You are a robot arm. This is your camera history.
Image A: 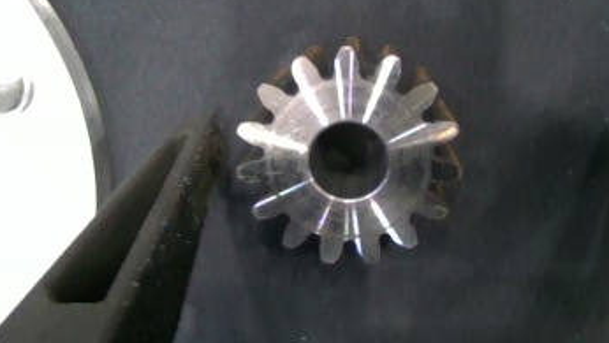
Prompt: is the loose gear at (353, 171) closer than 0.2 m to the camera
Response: yes

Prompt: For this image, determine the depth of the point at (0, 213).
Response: Depth: 0.138 m.

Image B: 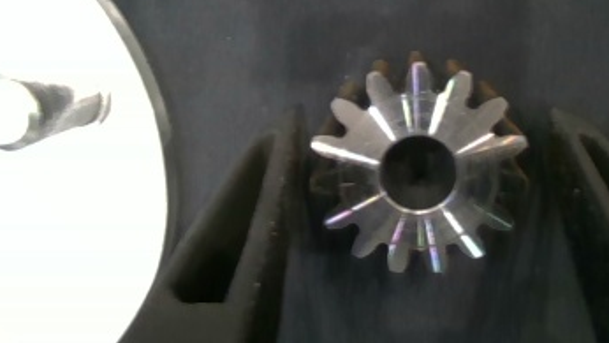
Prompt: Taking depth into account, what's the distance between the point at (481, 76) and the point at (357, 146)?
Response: The distance is about 0.035 m.

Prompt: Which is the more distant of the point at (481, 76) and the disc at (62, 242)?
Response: The more distant is the disc at (62, 242).

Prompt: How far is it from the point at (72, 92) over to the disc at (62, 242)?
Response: Around 0.038 m, point to point.

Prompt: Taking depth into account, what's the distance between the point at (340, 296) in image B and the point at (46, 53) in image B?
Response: It comes to 0.088 m.

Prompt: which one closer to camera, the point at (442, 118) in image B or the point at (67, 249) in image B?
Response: Pretty sure it's the point at (442, 118) in image B.

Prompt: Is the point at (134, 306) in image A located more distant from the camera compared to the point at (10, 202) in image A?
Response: no

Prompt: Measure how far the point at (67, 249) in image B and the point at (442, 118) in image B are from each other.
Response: Around 0.095 m, point to point.

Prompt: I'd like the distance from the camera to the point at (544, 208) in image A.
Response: About 0.129 m from the camera.

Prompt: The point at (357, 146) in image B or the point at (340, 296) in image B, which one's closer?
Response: the point at (357, 146) in image B

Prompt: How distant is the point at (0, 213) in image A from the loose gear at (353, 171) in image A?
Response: Somewhere around 0.081 m.

